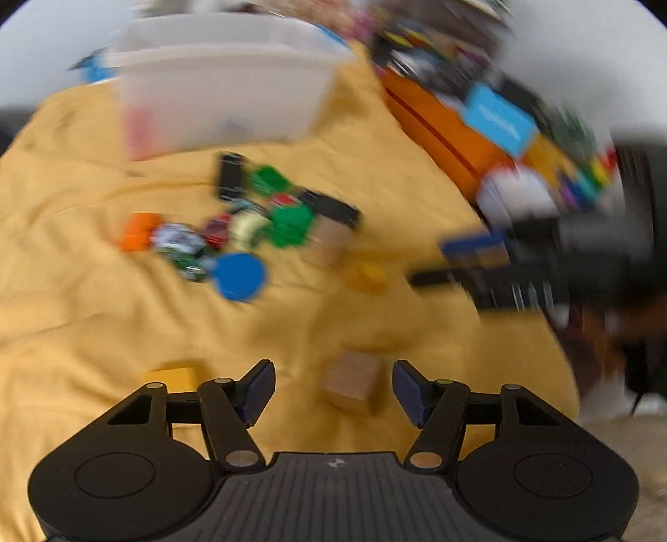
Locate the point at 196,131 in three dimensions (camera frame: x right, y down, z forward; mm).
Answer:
(-148, -179, 280)

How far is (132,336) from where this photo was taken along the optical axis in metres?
0.172

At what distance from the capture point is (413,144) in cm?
42.8

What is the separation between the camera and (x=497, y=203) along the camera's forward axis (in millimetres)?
379

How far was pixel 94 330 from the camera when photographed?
160mm

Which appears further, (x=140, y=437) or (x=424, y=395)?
(x=424, y=395)

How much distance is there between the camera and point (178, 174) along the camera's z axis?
0.273m

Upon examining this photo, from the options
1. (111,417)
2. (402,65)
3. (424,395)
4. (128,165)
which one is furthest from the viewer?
(402,65)

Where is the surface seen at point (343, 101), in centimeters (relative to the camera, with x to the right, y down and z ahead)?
(1.8, -32.0, 44.0)

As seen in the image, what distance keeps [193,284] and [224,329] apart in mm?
43

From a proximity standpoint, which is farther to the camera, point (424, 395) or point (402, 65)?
point (402, 65)

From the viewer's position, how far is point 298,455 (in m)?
0.061

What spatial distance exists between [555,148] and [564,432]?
0.506 metres

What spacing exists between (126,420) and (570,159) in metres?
0.580

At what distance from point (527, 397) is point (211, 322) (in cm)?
18.7

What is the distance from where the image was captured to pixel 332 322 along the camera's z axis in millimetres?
223

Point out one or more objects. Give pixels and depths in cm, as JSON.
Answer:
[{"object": "yellow block", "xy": [177, 377], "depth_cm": 15.9}, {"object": "brown cube", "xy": [354, 385], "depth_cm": 18.4}]

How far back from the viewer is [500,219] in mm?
381
